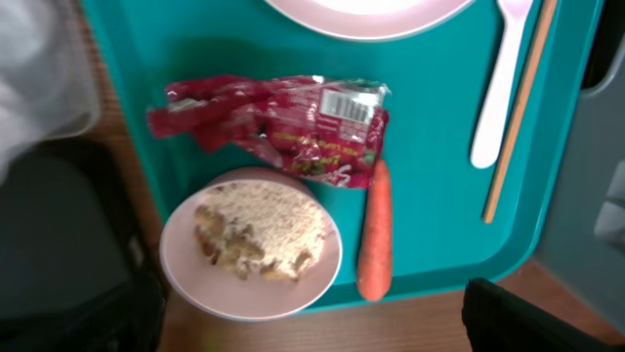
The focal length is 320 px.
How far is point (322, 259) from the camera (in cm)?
23.8
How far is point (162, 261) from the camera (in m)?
0.208
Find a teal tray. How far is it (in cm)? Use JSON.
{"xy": [170, 40], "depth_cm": 19.3}
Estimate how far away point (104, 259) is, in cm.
21.8
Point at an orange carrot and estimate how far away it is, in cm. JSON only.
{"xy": [376, 248], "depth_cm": 25.3}
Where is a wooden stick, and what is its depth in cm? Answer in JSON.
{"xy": [541, 33], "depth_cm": 20.5}
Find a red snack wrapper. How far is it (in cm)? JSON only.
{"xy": [307, 120], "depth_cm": 21.0}
